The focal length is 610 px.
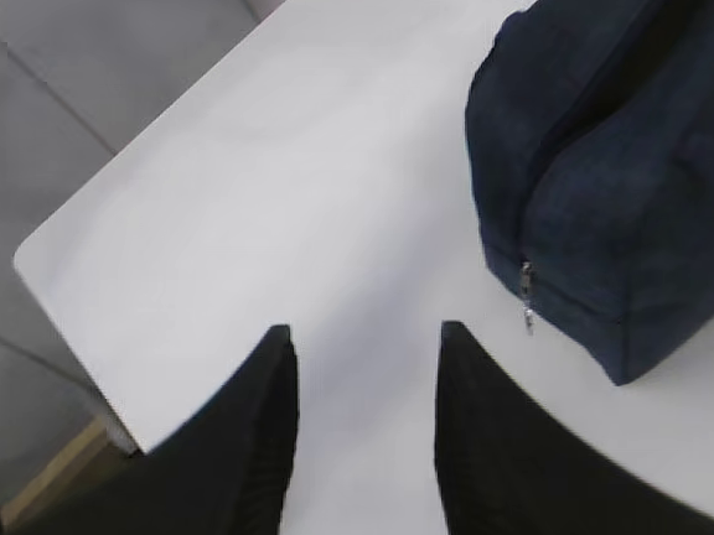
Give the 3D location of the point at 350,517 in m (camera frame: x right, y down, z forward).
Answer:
(-0.004, 0.165, 0.414)

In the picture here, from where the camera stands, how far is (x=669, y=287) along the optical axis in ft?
0.95

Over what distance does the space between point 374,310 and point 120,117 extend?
0.80 metres

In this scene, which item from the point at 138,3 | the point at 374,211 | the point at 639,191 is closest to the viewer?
the point at 639,191

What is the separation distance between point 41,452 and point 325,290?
3.616 ft

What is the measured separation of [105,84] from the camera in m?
1.05

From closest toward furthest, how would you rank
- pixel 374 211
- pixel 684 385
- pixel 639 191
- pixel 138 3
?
pixel 639 191
pixel 684 385
pixel 374 211
pixel 138 3

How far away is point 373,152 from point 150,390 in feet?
1.00

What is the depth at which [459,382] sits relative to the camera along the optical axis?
0.309ft

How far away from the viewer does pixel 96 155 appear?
3.604 ft

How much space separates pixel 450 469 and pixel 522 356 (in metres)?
0.34

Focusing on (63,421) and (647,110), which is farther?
(63,421)

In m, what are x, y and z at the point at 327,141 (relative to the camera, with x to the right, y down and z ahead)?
(-0.031, -0.135, 0.644)

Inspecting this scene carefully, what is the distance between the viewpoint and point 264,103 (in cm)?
73.6

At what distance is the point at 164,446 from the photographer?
78 millimetres

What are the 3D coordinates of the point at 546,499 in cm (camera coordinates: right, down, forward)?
(2.0, 2.5, 6.6)

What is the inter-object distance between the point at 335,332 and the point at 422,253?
0.10m

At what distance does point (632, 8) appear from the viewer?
0.27m

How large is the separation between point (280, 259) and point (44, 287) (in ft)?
0.99

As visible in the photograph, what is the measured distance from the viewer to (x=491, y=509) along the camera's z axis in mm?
76

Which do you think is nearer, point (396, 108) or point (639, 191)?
point (639, 191)

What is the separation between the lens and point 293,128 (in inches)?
26.87

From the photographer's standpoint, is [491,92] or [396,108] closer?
[491,92]
